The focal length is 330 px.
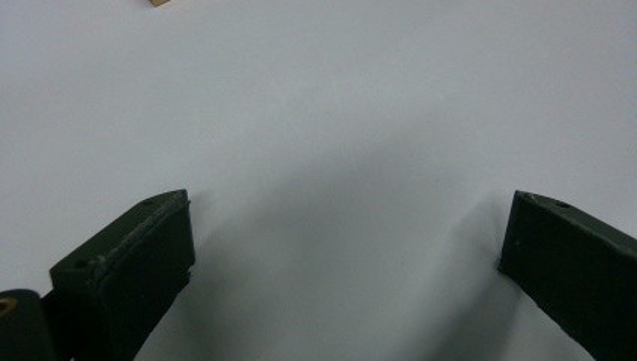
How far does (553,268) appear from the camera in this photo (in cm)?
7.5

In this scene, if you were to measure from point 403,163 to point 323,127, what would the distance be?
1.32 inches

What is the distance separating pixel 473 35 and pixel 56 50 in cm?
19.1

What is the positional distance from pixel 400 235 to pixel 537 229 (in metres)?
0.041

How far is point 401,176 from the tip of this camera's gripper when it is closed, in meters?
0.023

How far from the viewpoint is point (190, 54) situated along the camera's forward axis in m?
0.146

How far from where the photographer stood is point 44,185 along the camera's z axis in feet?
0.392

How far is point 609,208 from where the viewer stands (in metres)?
0.110

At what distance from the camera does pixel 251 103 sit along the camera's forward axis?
134 millimetres

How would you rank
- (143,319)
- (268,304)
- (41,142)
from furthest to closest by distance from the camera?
(41,142) → (268,304) → (143,319)

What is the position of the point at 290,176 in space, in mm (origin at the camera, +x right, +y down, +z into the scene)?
(-10, -1, 120)

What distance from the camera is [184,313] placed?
3.96 inches

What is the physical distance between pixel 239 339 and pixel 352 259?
0.042 meters

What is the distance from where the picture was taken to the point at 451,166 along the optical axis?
0.396ft

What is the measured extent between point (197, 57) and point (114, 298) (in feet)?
0.379

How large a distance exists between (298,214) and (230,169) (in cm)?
3.1

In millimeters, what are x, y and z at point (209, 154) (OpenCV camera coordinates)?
(-42, -10, 124)

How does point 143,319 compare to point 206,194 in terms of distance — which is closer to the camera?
point 143,319

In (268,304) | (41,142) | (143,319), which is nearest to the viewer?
(143,319)

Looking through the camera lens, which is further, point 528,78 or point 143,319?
point 528,78

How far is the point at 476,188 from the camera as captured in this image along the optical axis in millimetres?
117

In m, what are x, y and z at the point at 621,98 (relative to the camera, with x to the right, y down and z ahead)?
(0.123, -0.034, 0.132)

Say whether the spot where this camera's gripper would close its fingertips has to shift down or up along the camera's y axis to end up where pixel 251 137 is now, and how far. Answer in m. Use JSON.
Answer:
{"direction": "up", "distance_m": 0.024}

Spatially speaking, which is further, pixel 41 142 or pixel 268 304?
pixel 41 142

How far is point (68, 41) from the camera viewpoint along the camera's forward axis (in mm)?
150

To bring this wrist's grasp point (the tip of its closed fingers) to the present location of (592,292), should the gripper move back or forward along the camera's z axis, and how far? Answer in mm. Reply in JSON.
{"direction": "back", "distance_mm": 47}

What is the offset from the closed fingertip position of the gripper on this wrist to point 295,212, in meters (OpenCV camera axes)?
(-0.018, 0.004, 0.000)
